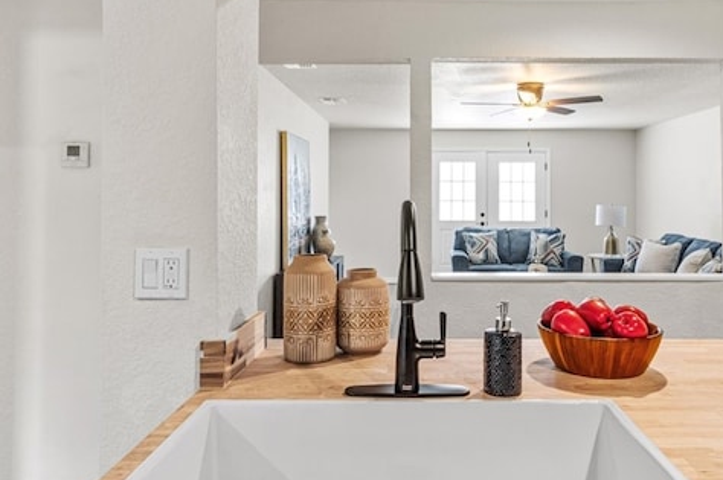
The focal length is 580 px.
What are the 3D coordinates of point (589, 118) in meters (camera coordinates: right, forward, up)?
(2.99, 7.39, 1.60)

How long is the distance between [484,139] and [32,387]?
24.2 feet

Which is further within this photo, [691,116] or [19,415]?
[691,116]

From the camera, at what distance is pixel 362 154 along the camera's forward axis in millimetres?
8549

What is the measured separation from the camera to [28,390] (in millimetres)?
2470

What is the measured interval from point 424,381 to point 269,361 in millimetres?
408

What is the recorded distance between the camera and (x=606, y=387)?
1225 millimetres

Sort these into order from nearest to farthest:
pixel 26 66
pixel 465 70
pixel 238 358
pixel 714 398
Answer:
pixel 714 398 → pixel 238 358 → pixel 26 66 → pixel 465 70

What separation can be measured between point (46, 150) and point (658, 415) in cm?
235

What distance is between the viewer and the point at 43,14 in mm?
2360

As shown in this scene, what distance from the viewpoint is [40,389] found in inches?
97.2

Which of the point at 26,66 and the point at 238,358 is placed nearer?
the point at 238,358

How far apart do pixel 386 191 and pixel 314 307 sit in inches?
285

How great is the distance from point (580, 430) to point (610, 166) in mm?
8401

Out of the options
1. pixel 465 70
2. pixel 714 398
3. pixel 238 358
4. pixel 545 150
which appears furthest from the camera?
pixel 545 150

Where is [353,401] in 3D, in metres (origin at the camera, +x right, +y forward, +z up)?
(-0.01, 1.15, -0.31)

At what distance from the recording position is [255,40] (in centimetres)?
157

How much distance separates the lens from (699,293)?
3225 mm

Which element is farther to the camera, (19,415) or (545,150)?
(545,150)

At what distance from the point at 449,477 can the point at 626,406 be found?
369 millimetres

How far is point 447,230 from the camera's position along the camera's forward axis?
28.8 feet

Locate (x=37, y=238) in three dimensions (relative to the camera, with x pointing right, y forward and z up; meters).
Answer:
(-1.31, 2.42, 0.01)

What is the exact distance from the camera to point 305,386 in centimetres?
126
